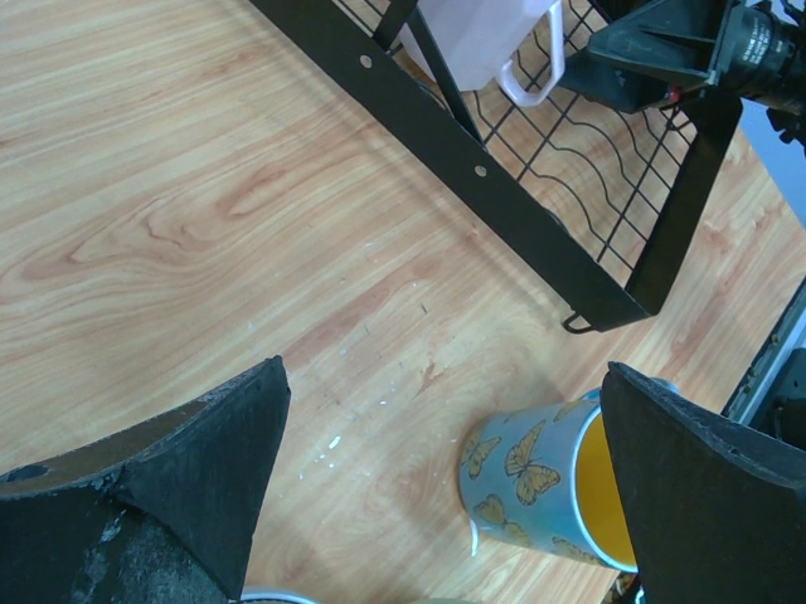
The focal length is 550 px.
> Taking image rows numbered from the top, is the row of the butterfly-print mug at (538, 487) minus the row of the handle at (527, 100) negative or positive?
Positive
> Trimming one side off the image so that the handle at (527, 100) stays in, which side goes, the right or left?
Left
> For a narrow frame that holds only half the photo, right or left, which half should go in so the butterfly-print mug at (538, 487) is included?
Right
> As the wrist camera sees it, which direction, left or right, takes the gripper away from contact with the butterfly-print mug at (538, 487)?
Left
> In a depth map where nearer surfaces are rendered brighter, which of the handle at (527, 100) or the butterfly-print mug at (538, 487) would appear darker?
The handle
